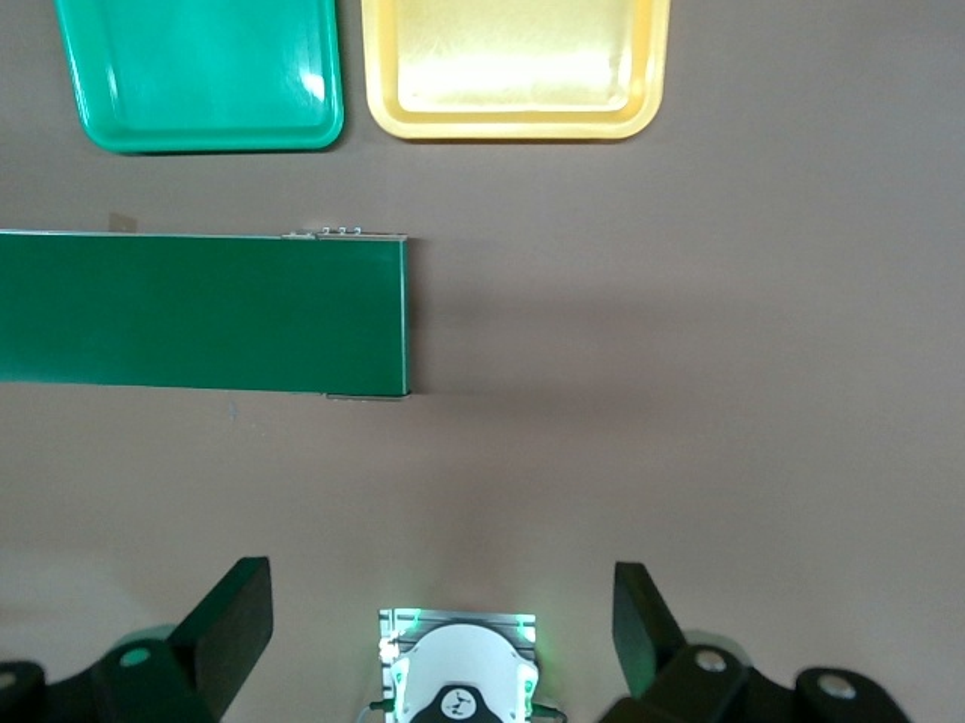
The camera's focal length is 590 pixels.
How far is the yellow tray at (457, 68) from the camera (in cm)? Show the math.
Physical size: about 26.4 cm
Opposite edges: (367, 69), (662, 69)
Size in pixels = 662 - 367 = 295 px
Distance from the camera = focal length * physical size / size in pixels = 590 * 26.4 / 295 = 52.8 cm
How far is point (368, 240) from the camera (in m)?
0.526
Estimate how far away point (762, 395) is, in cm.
61.5
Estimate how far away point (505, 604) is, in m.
0.714
